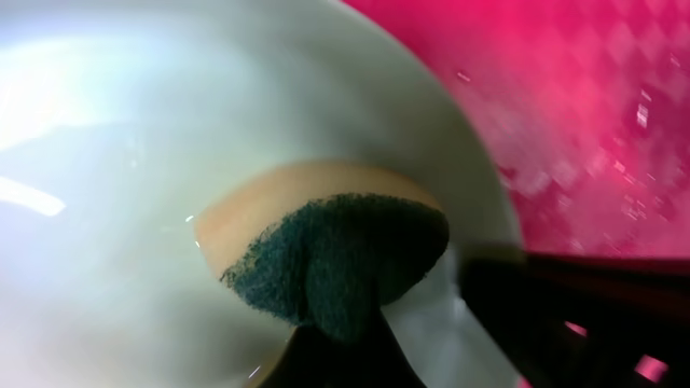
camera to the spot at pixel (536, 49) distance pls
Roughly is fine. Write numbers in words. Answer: eleven centimetres
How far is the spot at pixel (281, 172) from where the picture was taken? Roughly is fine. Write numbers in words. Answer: nine centimetres
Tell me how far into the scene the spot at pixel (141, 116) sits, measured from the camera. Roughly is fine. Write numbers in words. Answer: eight centimetres
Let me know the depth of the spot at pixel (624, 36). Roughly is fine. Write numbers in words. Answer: thirteen centimetres
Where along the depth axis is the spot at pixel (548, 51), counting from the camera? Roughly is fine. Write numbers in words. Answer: twelve centimetres
